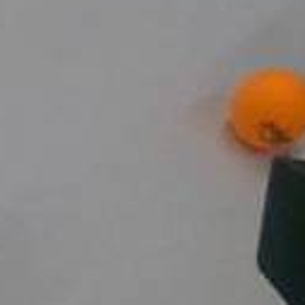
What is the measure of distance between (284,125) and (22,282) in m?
0.15

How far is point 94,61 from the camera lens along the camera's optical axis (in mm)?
304

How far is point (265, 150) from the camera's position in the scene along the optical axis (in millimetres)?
299

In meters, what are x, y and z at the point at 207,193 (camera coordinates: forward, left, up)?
(0.266, -0.025, -0.020)

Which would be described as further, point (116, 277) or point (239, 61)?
point (239, 61)

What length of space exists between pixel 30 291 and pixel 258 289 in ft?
0.33

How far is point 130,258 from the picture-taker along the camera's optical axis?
22.6cm

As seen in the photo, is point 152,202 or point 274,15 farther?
point 274,15

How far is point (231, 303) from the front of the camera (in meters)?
0.23

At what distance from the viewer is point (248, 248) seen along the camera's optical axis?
25.2 centimetres

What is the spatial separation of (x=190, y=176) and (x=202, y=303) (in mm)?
68

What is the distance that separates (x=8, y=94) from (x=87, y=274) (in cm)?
10.8

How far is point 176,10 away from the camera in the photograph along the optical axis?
0.36 meters

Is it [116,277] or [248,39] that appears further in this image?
[248,39]

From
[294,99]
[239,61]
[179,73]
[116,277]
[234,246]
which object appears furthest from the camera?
[239,61]

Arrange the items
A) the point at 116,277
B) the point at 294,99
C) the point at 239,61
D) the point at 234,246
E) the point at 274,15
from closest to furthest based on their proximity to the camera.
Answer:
the point at 116,277
the point at 234,246
the point at 294,99
the point at 239,61
the point at 274,15

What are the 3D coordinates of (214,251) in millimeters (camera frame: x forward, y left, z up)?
(244, -27, -44)

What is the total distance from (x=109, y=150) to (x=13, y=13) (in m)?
0.11

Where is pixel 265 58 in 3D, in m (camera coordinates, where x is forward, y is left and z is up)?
(0.357, -0.068, 0.059)

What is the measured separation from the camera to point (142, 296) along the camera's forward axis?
216mm

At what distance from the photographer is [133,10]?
0.35 metres

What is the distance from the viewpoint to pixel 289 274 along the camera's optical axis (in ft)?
0.33

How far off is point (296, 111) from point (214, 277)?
93 mm
